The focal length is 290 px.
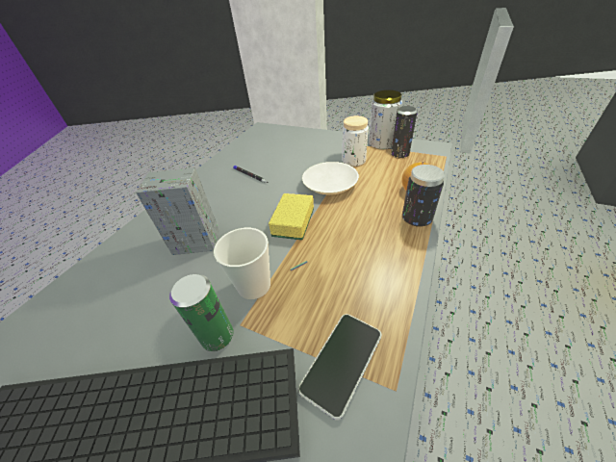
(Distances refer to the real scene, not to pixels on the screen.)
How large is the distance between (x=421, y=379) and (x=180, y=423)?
111.2 centimetres

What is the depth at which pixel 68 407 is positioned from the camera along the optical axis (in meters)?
0.394

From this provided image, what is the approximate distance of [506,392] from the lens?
114.2 centimetres

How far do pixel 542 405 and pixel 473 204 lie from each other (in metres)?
1.260

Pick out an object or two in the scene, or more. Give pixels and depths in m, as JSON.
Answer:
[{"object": "box", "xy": [179, 210], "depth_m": 0.537}, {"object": "jar", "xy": [354, 141], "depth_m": 0.765}, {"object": "can", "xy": [403, 131], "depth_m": 0.778}, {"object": "bowl", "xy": [330, 177], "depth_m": 0.784}]

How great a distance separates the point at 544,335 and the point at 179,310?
1.584 m

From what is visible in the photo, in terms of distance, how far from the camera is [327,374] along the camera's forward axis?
0.405 metres

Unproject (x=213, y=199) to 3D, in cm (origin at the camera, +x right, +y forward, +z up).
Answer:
(-25.0, 75.6, 8.2)

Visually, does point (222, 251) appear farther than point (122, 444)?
Yes

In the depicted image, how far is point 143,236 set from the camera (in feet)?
2.193

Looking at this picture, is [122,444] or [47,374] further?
[47,374]

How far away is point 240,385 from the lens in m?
0.397

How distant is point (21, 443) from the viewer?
0.365 meters

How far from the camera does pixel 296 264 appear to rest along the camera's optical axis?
571 millimetres

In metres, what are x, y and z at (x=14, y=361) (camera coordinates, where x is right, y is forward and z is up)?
(-0.474, 0.464, -0.211)

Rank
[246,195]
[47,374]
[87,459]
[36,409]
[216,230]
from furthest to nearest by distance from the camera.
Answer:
[246,195] > [216,230] > [47,374] > [36,409] > [87,459]

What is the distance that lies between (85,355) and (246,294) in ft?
0.888

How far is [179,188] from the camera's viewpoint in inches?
19.87
